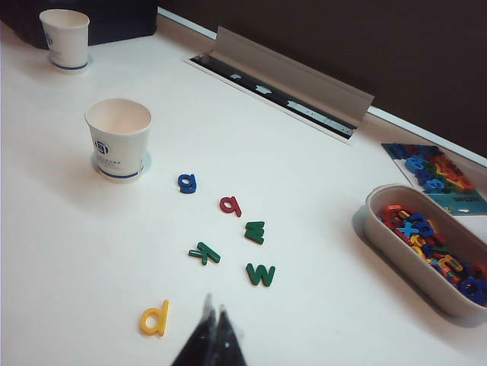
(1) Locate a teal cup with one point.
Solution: not in the image
